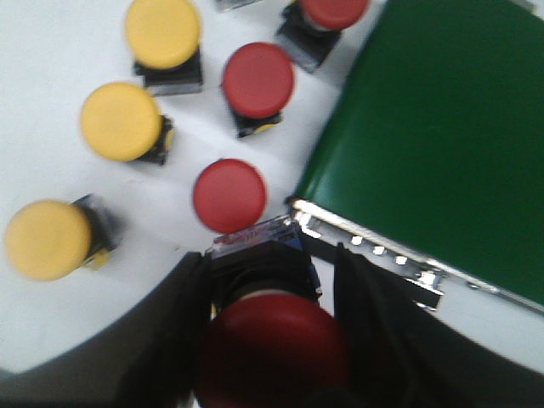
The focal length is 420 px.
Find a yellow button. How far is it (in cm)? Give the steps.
Pixel: (161, 27)
Opposite edges: (126, 34), (200, 34)
Apparent size = 200 - 126 = 74 px
Actual size ≈ 3.6 cm
Distance from the camera = focal length · actual size / apparent size = 420 · 3.6 / 74 = 20.4 cm
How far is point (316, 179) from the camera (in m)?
0.223
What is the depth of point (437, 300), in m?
0.259
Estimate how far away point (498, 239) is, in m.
0.236
